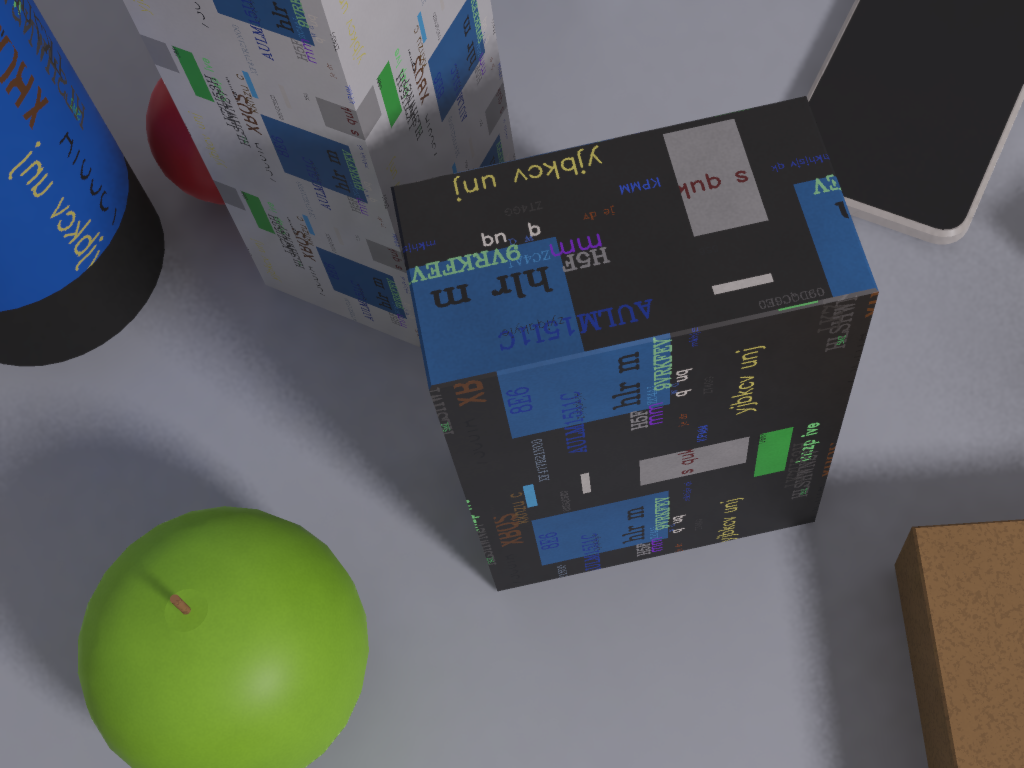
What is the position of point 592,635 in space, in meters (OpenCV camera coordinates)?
(0.026, 0.080, 0.440)

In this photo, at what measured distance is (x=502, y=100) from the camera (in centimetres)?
46.2

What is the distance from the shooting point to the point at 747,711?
0.42 metres

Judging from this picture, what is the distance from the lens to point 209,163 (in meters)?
0.44

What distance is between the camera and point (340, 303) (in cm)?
49.1

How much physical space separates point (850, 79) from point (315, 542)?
0.27 metres

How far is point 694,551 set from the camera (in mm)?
449

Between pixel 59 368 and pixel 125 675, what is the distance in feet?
0.54

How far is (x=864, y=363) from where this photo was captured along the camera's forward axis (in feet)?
1.55

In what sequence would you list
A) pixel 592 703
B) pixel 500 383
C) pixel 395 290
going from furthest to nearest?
pixel 395 290 → pixel 592 703 → pixel 500 383

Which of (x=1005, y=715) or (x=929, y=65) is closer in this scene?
(x=1005, y=715)

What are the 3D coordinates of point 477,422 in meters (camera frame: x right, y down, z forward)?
(-0.008, 0.009, 0.336)

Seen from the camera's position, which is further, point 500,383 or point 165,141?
point 165,141

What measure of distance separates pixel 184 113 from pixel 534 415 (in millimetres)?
158

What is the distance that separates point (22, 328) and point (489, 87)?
0.600 ft

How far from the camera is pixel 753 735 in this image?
16.60 inches

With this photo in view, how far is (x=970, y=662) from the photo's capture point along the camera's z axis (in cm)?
38.9

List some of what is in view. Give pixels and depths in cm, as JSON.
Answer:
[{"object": "box", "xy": [640, 337], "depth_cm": 31.6}]
